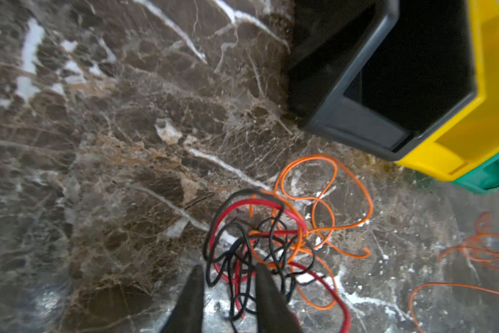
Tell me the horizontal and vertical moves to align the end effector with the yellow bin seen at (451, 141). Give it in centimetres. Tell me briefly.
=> 26.7 centimeters right and 1.5 centimeters up.
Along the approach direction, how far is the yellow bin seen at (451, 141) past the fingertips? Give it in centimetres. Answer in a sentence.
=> I'd say 14.9 centimeters.
